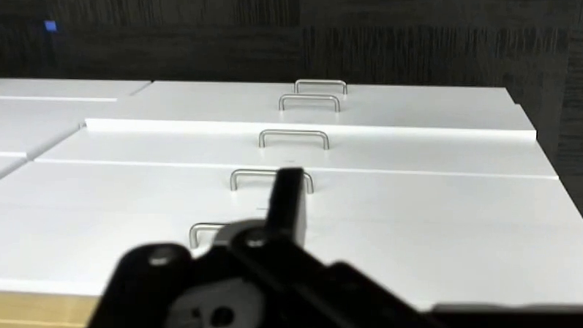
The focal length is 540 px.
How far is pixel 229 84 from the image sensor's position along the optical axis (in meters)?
1.175

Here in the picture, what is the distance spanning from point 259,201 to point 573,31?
86.0 cm

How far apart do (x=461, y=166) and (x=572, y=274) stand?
26.5cm

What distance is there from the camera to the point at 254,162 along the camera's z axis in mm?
802

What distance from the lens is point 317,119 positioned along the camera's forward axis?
92.9 centimetres

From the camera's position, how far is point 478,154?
0.783m

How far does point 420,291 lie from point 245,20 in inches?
35.73

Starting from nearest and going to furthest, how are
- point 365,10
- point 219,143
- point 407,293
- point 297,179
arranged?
point 297,179
point 407,293
point 219,143
point 365,10

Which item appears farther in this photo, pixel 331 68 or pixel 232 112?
pixel 331 68

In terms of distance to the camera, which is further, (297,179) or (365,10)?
(365,10)

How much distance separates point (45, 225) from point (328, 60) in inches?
30.10

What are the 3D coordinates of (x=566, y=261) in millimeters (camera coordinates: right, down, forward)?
(282, 101, 529)

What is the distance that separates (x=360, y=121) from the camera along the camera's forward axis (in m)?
0.913

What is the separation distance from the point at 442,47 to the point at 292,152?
1.825 feet

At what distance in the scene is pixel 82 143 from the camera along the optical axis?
2.974 ft

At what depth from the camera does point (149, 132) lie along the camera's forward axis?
94.4 cm

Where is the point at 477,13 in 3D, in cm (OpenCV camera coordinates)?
(41.2, -33.4, 114.1)

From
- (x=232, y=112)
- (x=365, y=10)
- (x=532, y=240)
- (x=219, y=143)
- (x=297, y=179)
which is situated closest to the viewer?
(x=297, y=179)

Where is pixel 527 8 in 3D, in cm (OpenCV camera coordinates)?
(51.7, -34.1, 111.4)

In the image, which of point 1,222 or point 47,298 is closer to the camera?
point 47,298

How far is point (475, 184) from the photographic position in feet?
2.298

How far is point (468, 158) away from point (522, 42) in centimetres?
52.5

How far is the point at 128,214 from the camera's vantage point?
677mm
